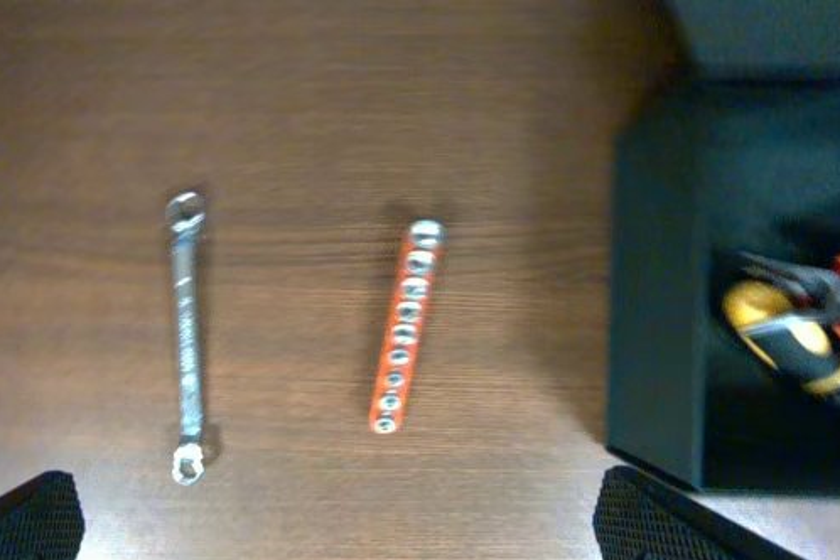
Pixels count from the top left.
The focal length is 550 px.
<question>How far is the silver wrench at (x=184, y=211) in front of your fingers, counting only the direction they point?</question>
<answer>24.5 cm</answer>
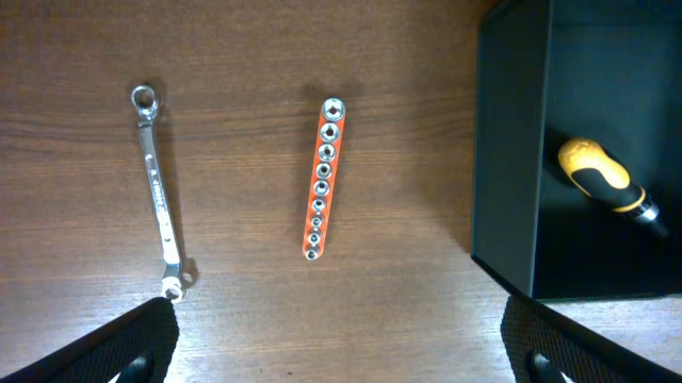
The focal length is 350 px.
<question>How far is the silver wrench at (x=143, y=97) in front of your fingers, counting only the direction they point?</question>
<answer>19.1 cm</answer>
